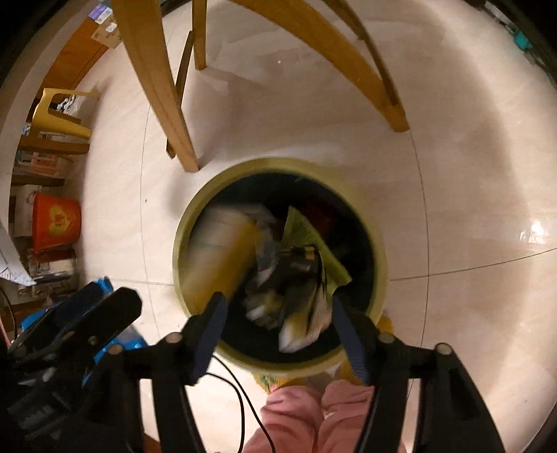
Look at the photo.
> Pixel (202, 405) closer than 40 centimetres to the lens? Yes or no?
No
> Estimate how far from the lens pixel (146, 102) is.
~0.572 metres
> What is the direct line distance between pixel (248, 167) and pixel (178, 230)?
~0.107 metres
